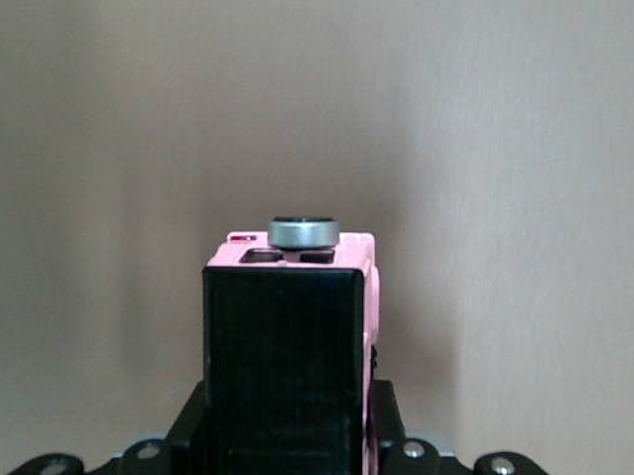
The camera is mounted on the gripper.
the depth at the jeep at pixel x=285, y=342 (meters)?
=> About 0.113 m.
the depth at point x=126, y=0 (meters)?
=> About 0.169 m.
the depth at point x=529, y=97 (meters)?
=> About 0.156 m.
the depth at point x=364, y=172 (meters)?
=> About 0.165 m.
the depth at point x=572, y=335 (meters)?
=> About 0.162 m.
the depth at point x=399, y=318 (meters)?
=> About 0.168 m.
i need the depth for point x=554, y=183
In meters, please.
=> Roughly 0.157 m from the viewpoint.
